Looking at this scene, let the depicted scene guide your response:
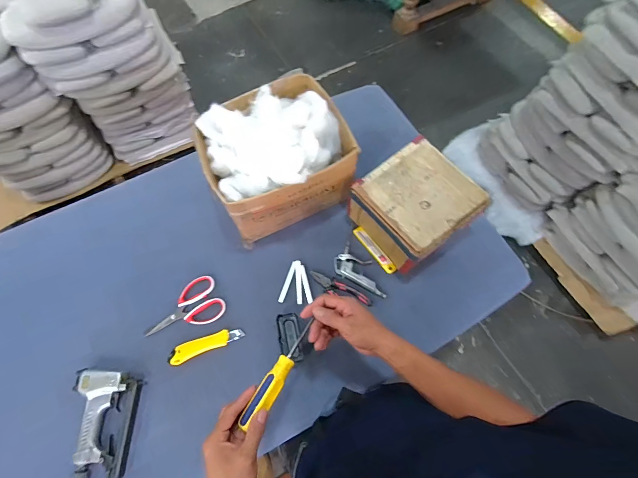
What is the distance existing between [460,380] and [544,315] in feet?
4.330

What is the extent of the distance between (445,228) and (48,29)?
140.9 cm

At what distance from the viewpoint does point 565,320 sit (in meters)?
1.436

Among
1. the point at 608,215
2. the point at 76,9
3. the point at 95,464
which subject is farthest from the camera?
the point at 608,215

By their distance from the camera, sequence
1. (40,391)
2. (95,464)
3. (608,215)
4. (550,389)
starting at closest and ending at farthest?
(95,464), (40,391), (608,215), (550,389)

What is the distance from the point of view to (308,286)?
2.398 ft

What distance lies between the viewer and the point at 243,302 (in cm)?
71.6

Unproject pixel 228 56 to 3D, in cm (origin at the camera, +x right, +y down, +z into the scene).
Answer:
(-62.6, -125.6, 215.9)

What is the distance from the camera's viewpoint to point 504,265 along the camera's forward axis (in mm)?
731

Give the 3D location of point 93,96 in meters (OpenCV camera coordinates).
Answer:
(-0.923, -0.582, 1.251)

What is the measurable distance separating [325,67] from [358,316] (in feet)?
6.992

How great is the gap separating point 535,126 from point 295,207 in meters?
1.120

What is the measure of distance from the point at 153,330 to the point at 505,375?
54.84 inches

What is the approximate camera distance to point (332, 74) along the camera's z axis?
81.01 inches

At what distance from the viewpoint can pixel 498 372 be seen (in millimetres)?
1353

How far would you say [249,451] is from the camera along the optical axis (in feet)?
1.282

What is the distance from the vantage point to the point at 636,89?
3.118 feet

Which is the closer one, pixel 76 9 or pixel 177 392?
pixel 177 392

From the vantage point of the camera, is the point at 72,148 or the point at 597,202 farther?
the point at 72,148

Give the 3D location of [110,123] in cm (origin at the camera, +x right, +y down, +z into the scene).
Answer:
(-95.8, -52.8, 140.5)

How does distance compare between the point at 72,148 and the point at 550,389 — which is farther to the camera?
the point at 72,148

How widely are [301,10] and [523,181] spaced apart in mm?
1988

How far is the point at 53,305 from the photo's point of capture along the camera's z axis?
95.1cm
